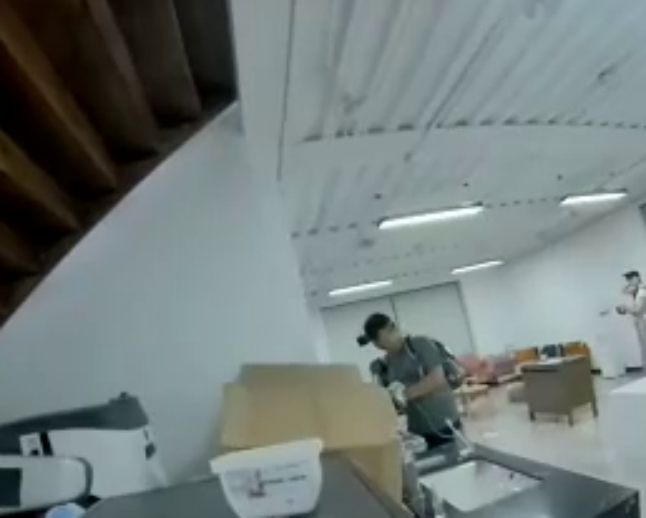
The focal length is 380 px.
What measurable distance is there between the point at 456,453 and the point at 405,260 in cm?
375.9

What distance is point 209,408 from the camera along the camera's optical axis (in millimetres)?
1650

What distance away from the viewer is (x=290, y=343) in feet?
6.201

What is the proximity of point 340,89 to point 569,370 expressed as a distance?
3.975 metres

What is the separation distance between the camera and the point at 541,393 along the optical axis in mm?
4316

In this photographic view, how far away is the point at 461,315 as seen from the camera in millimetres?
5575

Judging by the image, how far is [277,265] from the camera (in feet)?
6.534

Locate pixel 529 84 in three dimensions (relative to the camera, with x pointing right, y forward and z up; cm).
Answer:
(150.2, 263.2, 130.1)

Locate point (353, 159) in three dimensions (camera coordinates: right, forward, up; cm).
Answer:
(24.0, 301.1, 77.4)

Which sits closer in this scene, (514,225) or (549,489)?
(549,489)

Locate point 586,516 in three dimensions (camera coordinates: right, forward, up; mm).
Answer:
(664, 701, -573)

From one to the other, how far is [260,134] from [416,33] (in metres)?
1.014

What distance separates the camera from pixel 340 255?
4.682 metres

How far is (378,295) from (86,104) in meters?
4.373

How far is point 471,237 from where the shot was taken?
5.132 metres

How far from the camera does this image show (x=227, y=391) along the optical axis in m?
1.170

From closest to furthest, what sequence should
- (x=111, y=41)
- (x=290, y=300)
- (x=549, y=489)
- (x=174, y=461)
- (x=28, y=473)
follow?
(x=28, y=473)
(x=549, y=489)
(x=111, y=41)
(x=174, y=461)
(x=290, y=300)

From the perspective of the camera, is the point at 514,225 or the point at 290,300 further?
the point at 514,225

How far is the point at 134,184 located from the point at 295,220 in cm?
248.5

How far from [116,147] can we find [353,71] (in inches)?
54.25

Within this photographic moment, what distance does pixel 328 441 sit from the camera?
1027 millimetres

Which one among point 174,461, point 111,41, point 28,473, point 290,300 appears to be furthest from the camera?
point 290,300
